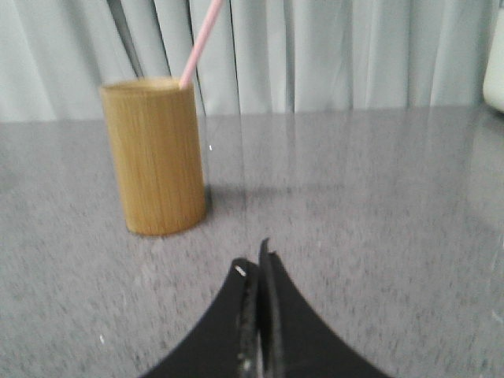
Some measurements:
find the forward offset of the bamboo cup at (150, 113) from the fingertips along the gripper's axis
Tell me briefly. Roughly 0.22 meters.
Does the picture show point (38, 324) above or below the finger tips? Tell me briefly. Point (38, 324) appears below the finger tips in the picture.
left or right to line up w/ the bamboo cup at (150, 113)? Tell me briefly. Left, as far as I can tell.
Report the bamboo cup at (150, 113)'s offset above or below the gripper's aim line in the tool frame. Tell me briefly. 0.01 meters up in the wrist view.
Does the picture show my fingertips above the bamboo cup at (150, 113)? No.
